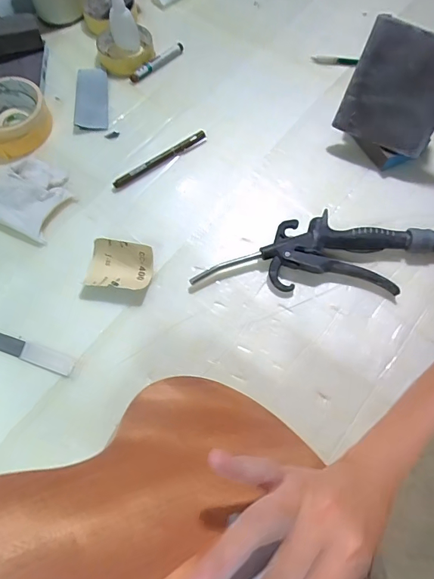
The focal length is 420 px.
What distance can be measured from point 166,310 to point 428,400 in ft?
0.892

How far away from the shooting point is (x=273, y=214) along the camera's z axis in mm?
524

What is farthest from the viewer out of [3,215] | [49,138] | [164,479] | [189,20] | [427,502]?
[189,20]

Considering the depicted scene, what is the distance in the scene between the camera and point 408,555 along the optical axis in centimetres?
19.8

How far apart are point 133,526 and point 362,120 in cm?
48.5

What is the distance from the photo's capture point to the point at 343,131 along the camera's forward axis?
1.754 feet

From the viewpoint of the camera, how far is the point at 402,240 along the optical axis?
1.572ft

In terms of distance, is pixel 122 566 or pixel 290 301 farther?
pixel 290 301

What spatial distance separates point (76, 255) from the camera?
19.66 inches

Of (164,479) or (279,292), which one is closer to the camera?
(164,479)

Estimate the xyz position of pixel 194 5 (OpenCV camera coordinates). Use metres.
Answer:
(-0.035, -0.436, 0.648)

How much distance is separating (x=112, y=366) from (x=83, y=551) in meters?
0.252

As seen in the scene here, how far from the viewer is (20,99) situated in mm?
575

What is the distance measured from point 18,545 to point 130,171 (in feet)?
1.414

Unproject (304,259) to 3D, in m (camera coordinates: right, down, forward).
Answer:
(0.097, -0.033, 0.467)

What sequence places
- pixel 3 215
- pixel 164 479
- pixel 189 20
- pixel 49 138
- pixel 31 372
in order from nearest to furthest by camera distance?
pixel 164 479, pixel 31 372, pixel 3 215, pixel 49 138, pixel 189 20

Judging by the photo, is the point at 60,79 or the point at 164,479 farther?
the point at 60,79

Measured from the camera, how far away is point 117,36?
62.1cm

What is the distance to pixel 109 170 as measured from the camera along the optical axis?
54.8cm

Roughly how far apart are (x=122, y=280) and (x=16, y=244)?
14.3cm

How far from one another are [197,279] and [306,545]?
30.3 cm

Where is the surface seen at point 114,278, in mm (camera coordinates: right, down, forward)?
(-117, -13, 480)

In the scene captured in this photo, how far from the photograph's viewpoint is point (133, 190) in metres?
0.526
